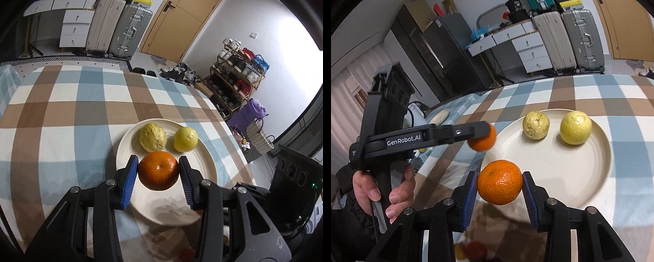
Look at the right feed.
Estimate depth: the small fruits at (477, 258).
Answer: ~4.2 inches
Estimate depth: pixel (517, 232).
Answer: ~5.3 inches
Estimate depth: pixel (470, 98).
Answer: ~37.2 inches
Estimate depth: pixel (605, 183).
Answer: ~3.9 inches
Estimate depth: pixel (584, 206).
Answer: ~4.1 inches
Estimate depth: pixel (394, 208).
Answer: ~4.6 inches
